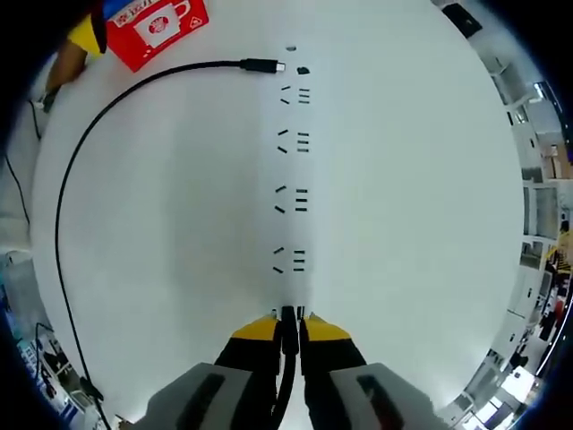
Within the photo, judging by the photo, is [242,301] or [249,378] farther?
[242,301]

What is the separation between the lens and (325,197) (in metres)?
0.129

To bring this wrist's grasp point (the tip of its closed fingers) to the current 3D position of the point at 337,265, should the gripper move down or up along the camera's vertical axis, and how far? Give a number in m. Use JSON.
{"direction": "up", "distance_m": 0.026}

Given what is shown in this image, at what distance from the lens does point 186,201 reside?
0.122 m

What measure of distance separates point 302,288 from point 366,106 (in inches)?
6.16

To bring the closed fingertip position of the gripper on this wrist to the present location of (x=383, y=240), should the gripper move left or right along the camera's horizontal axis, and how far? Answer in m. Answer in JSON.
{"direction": "right", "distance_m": 0.063}

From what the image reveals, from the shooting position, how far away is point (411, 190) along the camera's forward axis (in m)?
0.134

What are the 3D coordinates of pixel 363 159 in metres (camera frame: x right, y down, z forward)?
(0.057, -0.051, 0.129)

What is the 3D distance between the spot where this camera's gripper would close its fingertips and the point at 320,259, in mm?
34

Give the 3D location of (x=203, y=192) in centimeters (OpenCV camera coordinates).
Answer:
(-6.0, -2.4, 12.2)

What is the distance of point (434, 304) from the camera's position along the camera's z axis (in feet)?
0.485

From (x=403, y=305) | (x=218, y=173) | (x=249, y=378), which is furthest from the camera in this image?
(x=403, y=305)

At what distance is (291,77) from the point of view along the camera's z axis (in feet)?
0.391

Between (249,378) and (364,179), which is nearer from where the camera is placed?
(249,378)

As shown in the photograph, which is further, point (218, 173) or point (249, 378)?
point (218, 173)

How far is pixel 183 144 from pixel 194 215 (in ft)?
0.183

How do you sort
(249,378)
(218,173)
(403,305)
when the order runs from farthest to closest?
(403,305) > (218,173) > (249,378)

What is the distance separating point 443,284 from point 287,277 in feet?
0.562

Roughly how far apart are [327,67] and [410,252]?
17.8 cm

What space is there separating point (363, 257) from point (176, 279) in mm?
146

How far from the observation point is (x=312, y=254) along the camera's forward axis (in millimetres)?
131

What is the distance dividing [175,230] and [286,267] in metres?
0.087

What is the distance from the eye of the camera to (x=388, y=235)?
0.135 meters

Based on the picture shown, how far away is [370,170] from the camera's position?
13.0cm

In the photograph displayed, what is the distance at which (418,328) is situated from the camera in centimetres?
14.9

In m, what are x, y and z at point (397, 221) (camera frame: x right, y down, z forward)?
(0.088, -0.003, 0.135)

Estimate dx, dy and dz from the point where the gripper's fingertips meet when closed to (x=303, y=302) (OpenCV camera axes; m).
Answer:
(-0.001, 0.002, 0.005)
